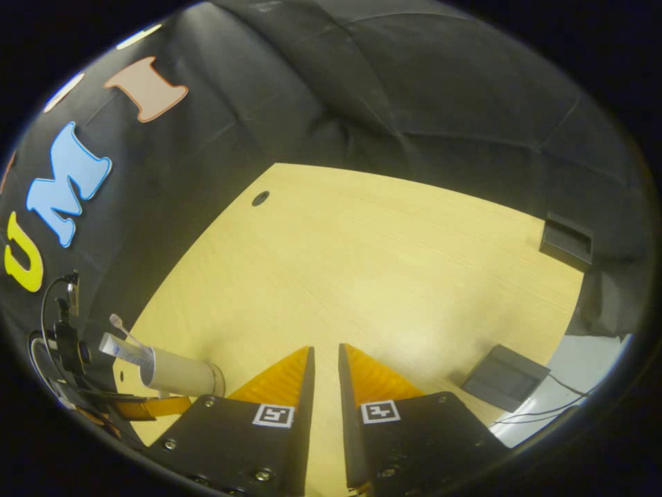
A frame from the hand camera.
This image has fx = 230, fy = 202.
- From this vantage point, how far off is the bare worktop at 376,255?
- 0.280 m
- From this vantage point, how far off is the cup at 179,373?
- 0.198 m
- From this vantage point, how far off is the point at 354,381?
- 0.094 m
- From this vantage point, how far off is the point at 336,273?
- 0.292 m
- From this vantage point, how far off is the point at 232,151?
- 0.566 m
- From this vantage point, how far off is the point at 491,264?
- 0.201 m
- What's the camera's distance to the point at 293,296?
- 0.300 m
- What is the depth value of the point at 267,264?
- 0.370 m
